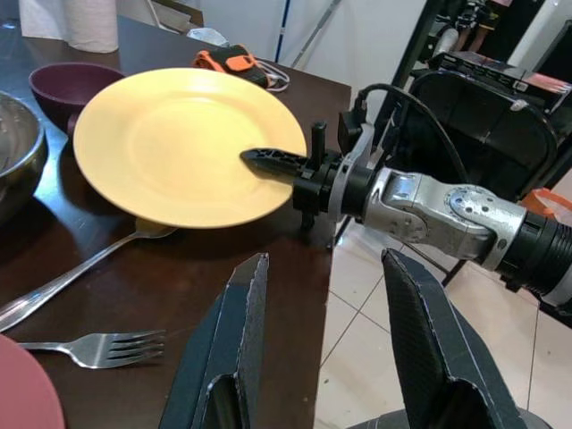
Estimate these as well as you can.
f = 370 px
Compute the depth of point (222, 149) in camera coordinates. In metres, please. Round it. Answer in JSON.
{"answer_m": 0.37}

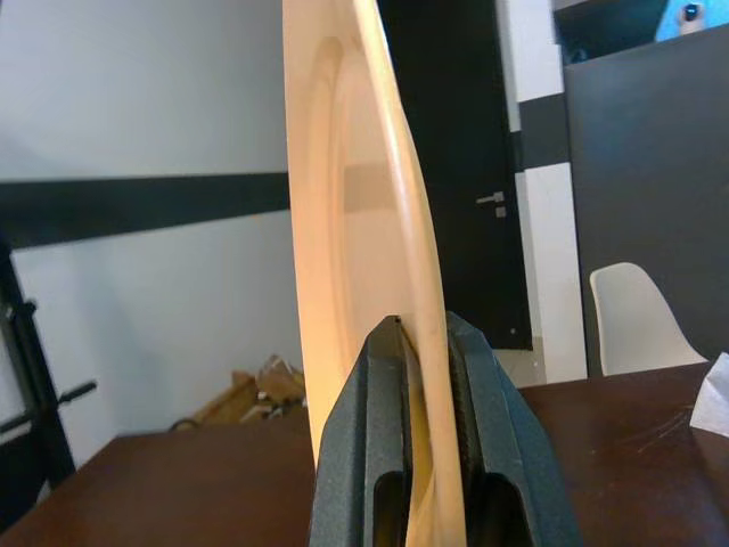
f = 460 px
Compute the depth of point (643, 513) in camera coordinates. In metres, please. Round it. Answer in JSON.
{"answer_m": 0.38}

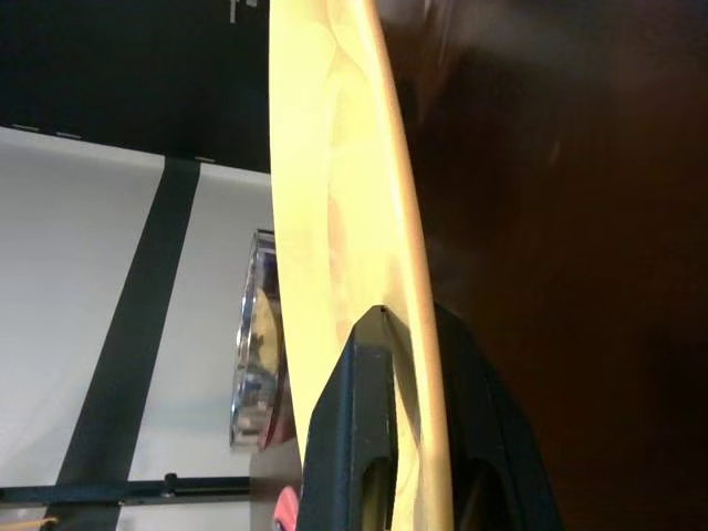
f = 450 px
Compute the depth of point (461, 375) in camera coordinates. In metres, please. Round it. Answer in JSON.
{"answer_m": 0.08}

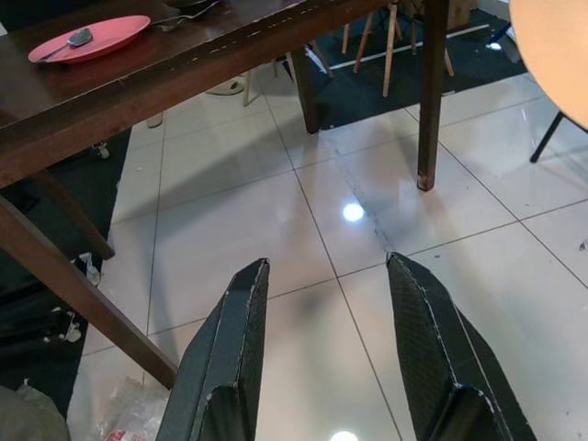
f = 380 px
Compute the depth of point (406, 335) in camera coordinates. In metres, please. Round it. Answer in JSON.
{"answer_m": 0.09}

